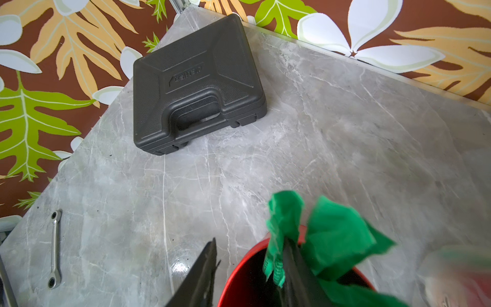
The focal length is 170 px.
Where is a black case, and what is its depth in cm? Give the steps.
Location: (198, 92)
Opposite edges: (133, 108), (254, 63)
Apparent size = √((254 − 133)² + (108 − 63)²) = 129 px
Actual size ≈ 22.5 cm
Depth = focal length × actual size / apparent size = 170 × 22.5 / 129 = 29.7 cm
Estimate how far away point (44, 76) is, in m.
0.362
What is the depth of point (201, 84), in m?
0.283
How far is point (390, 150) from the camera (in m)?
0.248
